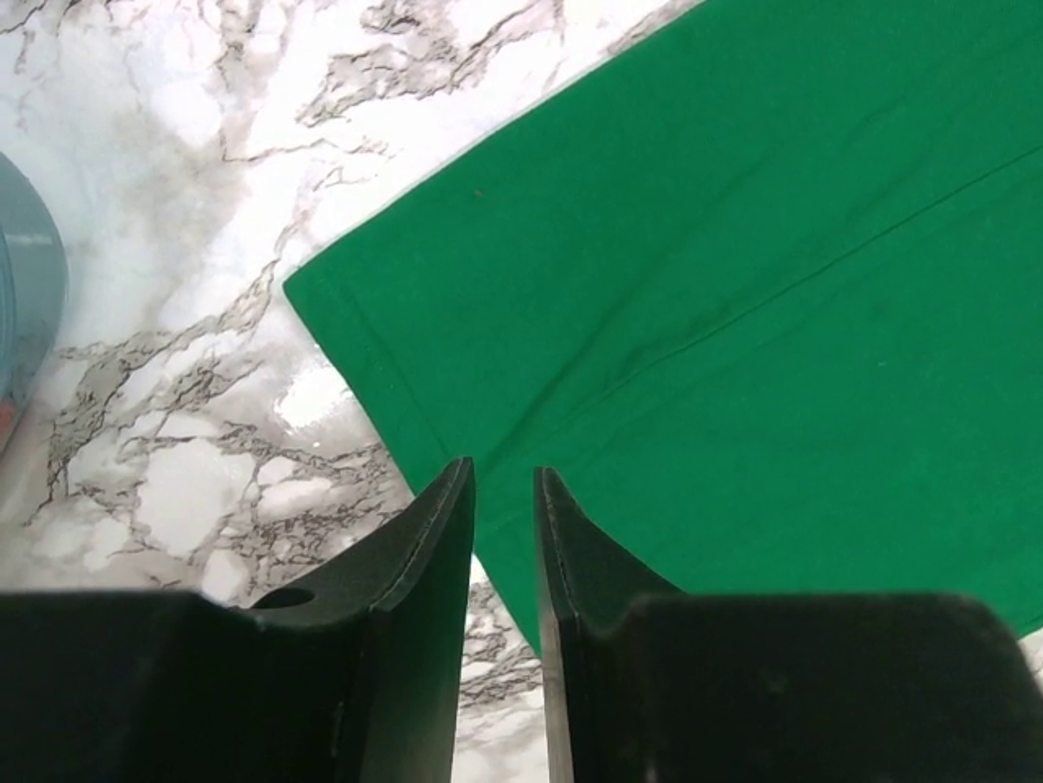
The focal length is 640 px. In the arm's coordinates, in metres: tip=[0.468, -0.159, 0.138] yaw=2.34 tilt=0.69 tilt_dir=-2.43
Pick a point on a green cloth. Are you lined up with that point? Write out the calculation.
Green cloth: pixel (729, 286)
Where the gripper would land if it went straight down: (498, 396)
Offset right in the image ≈ 0.093 m
Offset up in the image ≈ 0.044 m
Image right, in the arm's axes = (cos(yaw), sin(yaw)) = (cos(2.34), sin(2.34)) = (-0.696, 0.718)
Image up, in the arm's axes = (-sin(yaw), cos(yaw)) = (-0.718, -0.696)
Move = offset right * image right + offset up * image up = 0.093 * (-0.696, 0.718) + 0.044 * (-0.718, -0.696) = (-0.096, 0.036) m
Target = tip + move = (0.468, -0.159) + (-0.096, 0.036) = (0.372, -0.123) m
Length of the move = sqrt((-0.096)^2 + 0.036^2) = 0.103 m
Lined up (within 0.02 m)? 0.103 >= 0.02, so no
